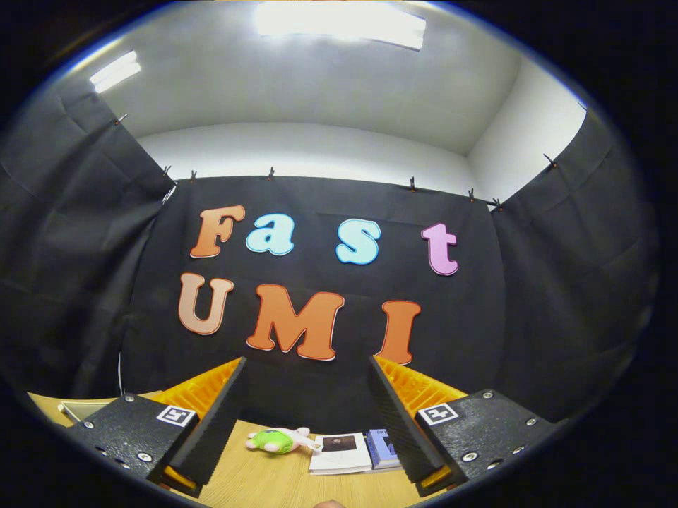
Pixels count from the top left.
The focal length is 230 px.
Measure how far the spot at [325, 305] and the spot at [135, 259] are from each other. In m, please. 1.040m.
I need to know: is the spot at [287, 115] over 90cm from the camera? Yes.
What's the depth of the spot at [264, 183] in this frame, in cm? 113.2cm.
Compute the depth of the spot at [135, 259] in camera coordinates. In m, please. 0.874m.
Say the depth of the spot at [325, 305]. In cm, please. 82.8cm.
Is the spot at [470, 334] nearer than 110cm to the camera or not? Yes.
